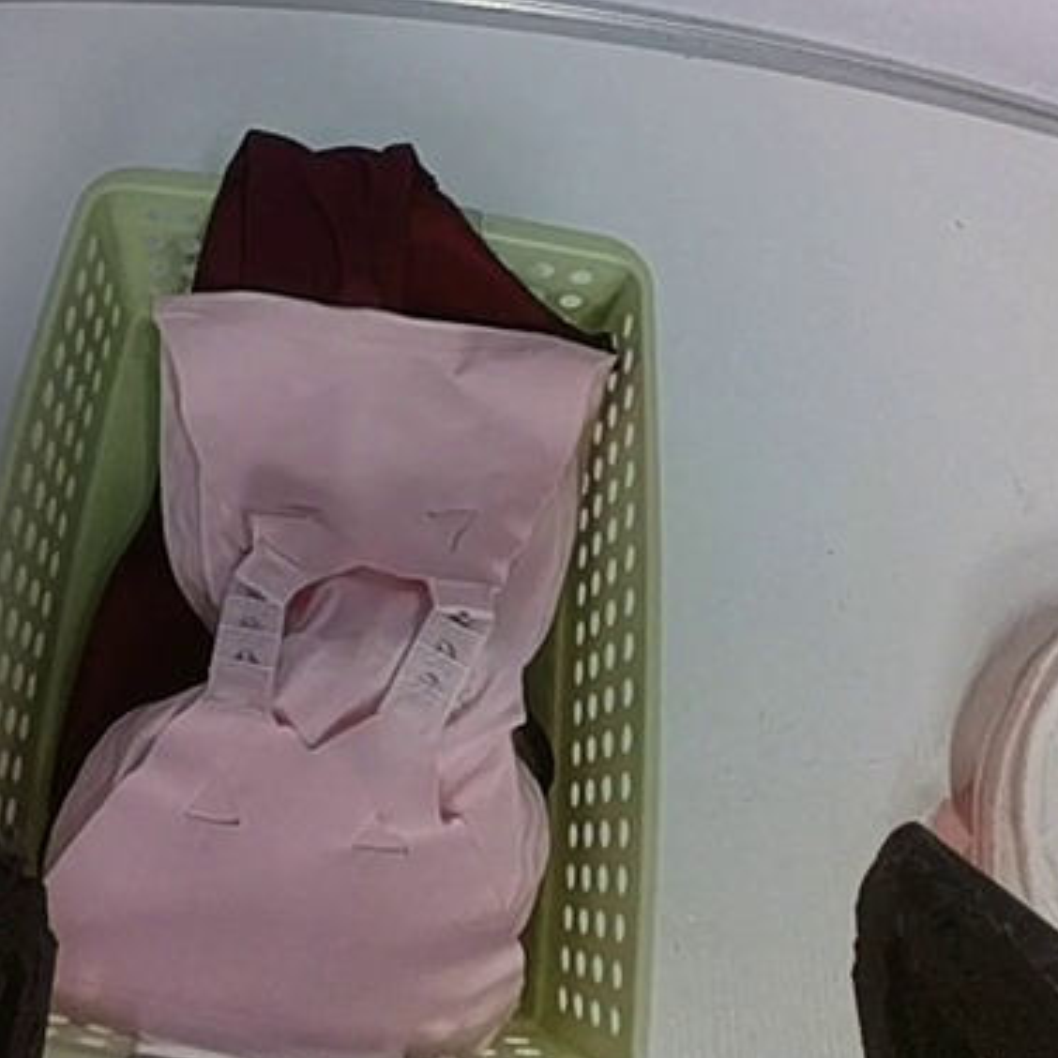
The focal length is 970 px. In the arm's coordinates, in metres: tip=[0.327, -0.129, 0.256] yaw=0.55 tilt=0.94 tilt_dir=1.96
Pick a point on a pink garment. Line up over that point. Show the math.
Pink garment: pixel (302, 848)
Spot straight below the gripper: (327, 875)
Gap right in the image ≈ -0.008 m
Gap up in the image ≈ 0.008 m
Image right, in the arm's axes = (cos(yaw), sin(yaw)) = (cos(0.55), sin(0.55)) = (0.853, 0.523)
Image up, in the arm's axes = (-sin(yaw), cos(yaw)) = (-0.523, 0.853)
Move = gap right × image right + gap up × image up = -0.008 × (0.853, 0.523) + 0.008 × (-0.523, 0.853) = (-0.011, 0.003) m
Target = tip + move = (0.327, -0.129) + (-0.011, 0.003) = (0.316, -0.126) m
Distance to move = √((-0.011)² + 0.003²) = 0.011 m
Lined up before the move (within 0.02 m)? 0.011 < 0.02, so yes
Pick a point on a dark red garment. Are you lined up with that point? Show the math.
Dark red garment: pixel (347, 223)
Spot straight below the gripper: (327, 875)
Gap right in the image ≈ -0.006 m (measured in the arm's xy plane; from this camera angle, the point appears right of the landing spot)
Gap up in the image ≈ 0.206 m
Image right, in the arm's axes = (cos(yaw), sin(yaw)) = (cos(0.55), sin(0.55)) = (0.853, 0.523)
Image up, in the arm's axes = (-sin(yaw), cos(yaw)) = (-0.523, 0.853)
Move = gap right × image right + gap up × image up = -0.006 × (0.853, 0.523) + 0.206 × (-0.523, 0.853) = (-0.113, 0.173) m
Target = tip + move = (0.327, -0.129) + (-0.113, 0.173) = (0.214, 0.044) m
Distance to move = √((-0.113)² + 0.173²) = 0.207 m
Lined up (within 0.02 m)? 0.207 ≥ 0.02, so no
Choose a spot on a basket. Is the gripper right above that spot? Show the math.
Basket: pixel (77, 476)
Spot straight below the gripper: (327, 875)
Gap right in the image ≈ -0.096 m
Gap up in the image ≈ 0.135 m
Image right, in the arm's axes = (cos(yaw), sin(yaw)) = (cos(0.55), sin(0.55)) = (0.853, 0.523)
Image up, in the arm's axes = (-sin(yaw), cos(yaw)) = (-0.523, 0.853)
Move = gap right × image right + gap up × image up = -0.096 × (0.853, 0.523) + 0.135 × (-0.523, 0.853) = (-0.152, 0.065) m
Target = tip + move = (0.327, -0.129) + (-0.152, 0.065) = (0.175, -0.064) m
Distance to move = √((-0.152)² + 0.065²) = 0.165 m
Lined up (within 0.02 m)? 0.165 ≥ 0.02, so no
